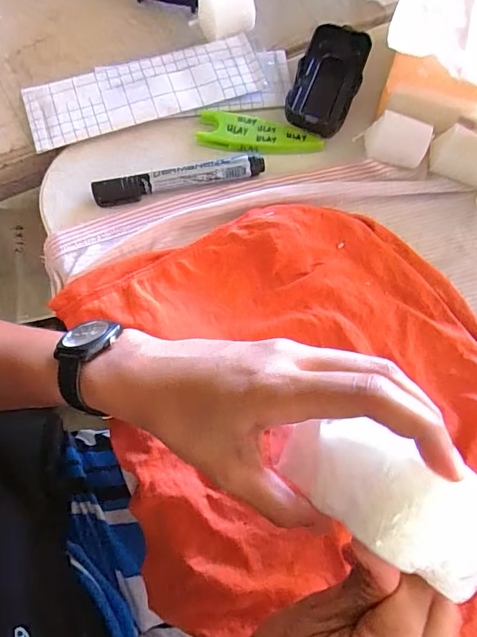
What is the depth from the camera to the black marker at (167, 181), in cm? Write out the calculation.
Edge pixels: (92, 196), (265, 164)
Physical size parallel to the image plane ≈ 13.9 cm
Apparent size = √((265 − 92)² + (196 − 164)²) = 176 px
Focal length ≈ 430 px
Depth = focal length × physical size / apparent size = 430 × 13.9 / 176 = 34.0 cm
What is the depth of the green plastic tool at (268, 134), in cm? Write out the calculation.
Edge pixels: (199, 120), (324, 143)
Physical size parallel to the image plane ≈ 10.8 cm
Apparent size = √((324 − 199)² + (143 − 120)²) = 127 px
Depth = focal length × physical size / apparent size = 430 × 10.8 / 127 = 36.6 cm
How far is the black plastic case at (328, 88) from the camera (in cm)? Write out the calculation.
Edge pixels: (348, 27), (306, 132)
Physical size parallel to the image plane ≈ 10.0 cm
Apparent size = √((348 − 306)² + (132 − 27)²) = 113 px
Depth = focal length × physical size / apparent size = 430 × 10.0 / 113 = 38.1 cm
